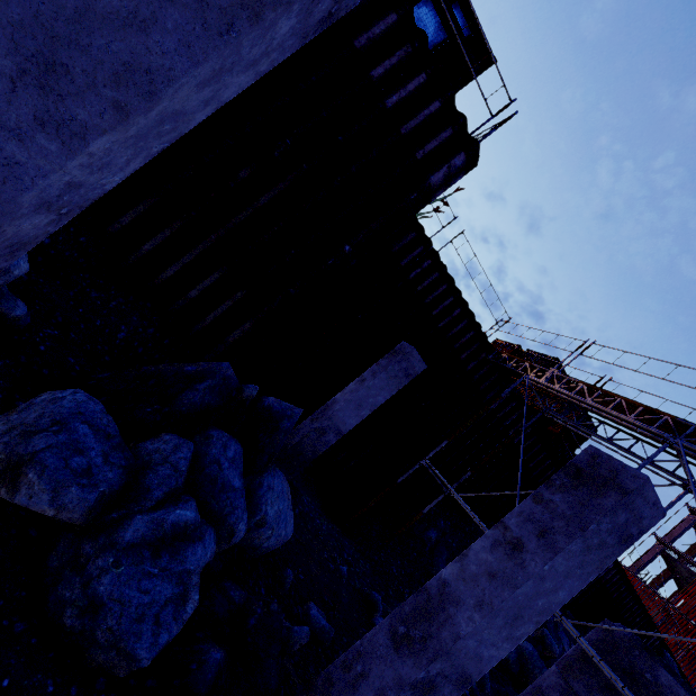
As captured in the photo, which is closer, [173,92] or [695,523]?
[173,92]

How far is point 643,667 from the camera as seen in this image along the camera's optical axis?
649 cm

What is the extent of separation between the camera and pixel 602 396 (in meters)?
9.21

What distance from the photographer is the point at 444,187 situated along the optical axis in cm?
721

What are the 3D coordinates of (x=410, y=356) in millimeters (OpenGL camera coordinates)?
(1403, -215, -8031)

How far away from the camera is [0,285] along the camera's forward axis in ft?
12.1

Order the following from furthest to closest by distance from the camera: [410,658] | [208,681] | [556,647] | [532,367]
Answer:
[556,647] → [532,367] → [410,658] → [208,681]

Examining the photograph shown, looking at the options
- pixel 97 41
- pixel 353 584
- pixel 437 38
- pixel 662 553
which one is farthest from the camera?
pixel 662 553

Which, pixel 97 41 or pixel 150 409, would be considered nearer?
pixel 97 41

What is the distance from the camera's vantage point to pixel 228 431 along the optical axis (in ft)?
16.5

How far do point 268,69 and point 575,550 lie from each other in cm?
455

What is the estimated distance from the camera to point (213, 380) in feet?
15.7

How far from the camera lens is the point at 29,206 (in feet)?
5.83

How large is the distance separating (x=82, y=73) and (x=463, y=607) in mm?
4659

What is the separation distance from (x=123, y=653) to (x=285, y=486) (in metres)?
3.32

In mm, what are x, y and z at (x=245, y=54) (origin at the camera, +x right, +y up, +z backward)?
(-548, 1569, -1927)

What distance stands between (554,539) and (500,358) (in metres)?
10.5

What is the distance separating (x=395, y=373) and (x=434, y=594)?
480 cm

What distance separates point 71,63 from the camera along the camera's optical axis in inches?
63.2

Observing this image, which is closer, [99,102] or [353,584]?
[99,102]

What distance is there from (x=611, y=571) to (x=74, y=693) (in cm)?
2313

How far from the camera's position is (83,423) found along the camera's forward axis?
3114 mm

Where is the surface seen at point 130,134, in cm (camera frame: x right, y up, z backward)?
(-111, 109, -184)
